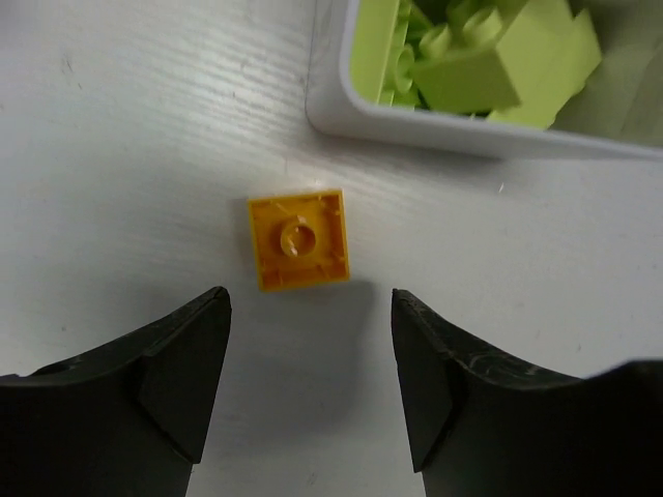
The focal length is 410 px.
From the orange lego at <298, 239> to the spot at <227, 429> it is 3.6 in.
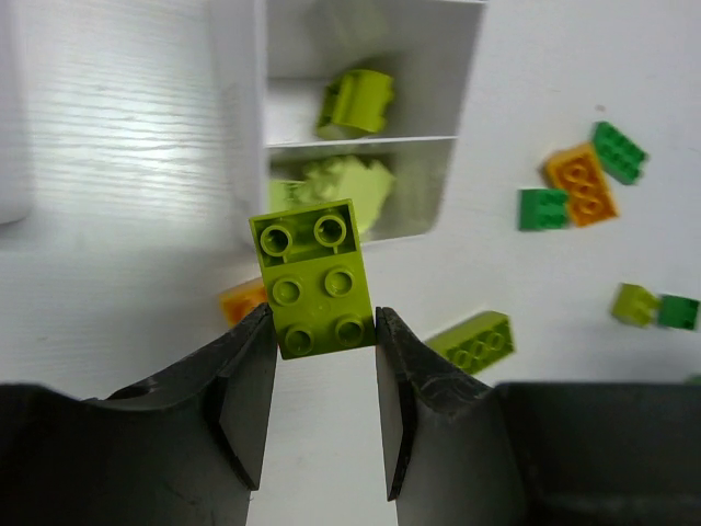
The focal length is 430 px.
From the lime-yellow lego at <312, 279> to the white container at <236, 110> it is 4.2 in.
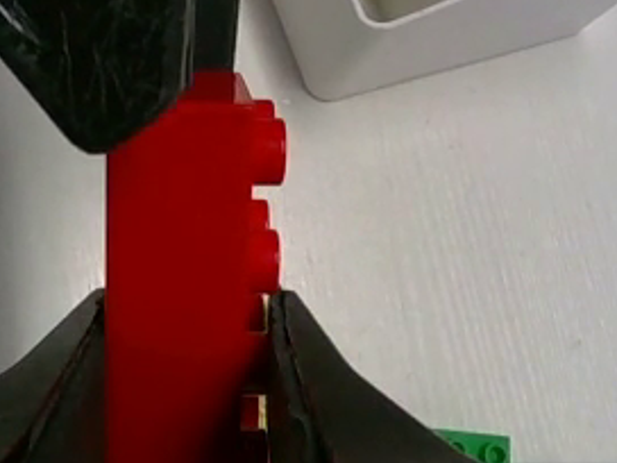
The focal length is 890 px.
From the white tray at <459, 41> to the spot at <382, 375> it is 5.3 in.
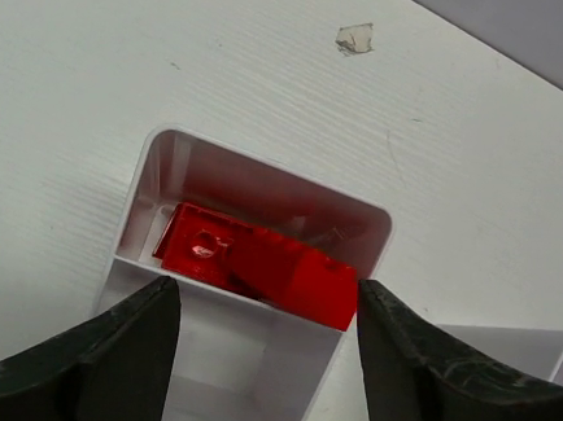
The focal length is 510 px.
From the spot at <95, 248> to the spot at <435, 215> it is 8.6 in.
